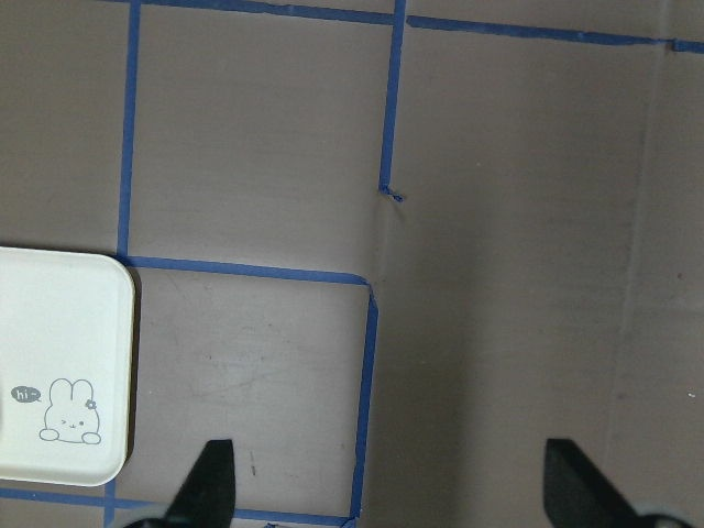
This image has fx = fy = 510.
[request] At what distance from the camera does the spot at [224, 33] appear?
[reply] 0.466 m.
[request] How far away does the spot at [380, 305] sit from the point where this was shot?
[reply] 0.486 m.
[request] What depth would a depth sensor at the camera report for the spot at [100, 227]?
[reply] 0.480 m.
